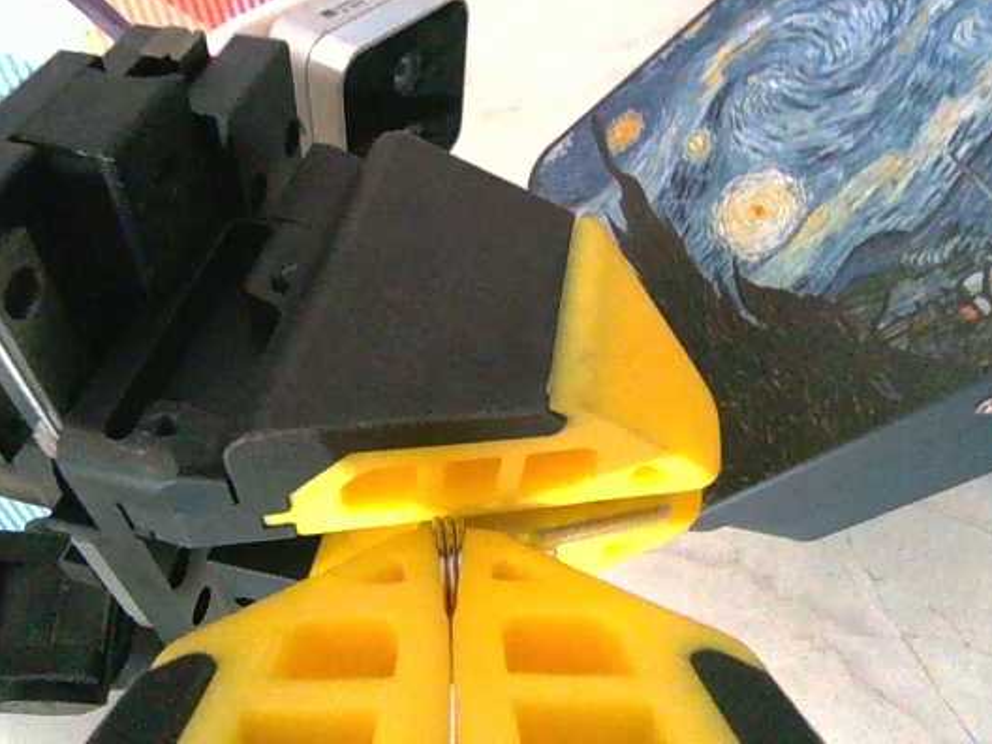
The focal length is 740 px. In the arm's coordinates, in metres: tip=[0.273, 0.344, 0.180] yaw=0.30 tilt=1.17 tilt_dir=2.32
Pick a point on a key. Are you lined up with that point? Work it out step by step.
Key: pixel (607, 525)
Going straight down, the gripper lands at: (907, 642)
Error right in the picture: about 0.005 m (measured parallel to the ground, though from here the point appears left of the landing spot)
Error up in the picture: about 0.010 m
Picture right, in the arm's axes = (cos(yaw), sin(yaw)) = (cos(0.30), sin(0.30)) = (0.955, 0.296)
Picture up, in the arm's axes = (-sin(yaw), cos(yaw)) = (-0.296, 0.955)
Move = error right * picture right + error up * picture up = 0.005 * (0.955, 0.296) + 0.010 * (-0.296, 0.955) = (0.002, 0.011) m
Goal = tip + move = (0.273, 0.344) + (0.002, 0.011) = (0.275, 0.355) m
Distance to move = sqrt(0.002^2 + 0.011^2) = 0.011 m
Lined up (within 0.02 m)? 0.011 < 0.02, so yes
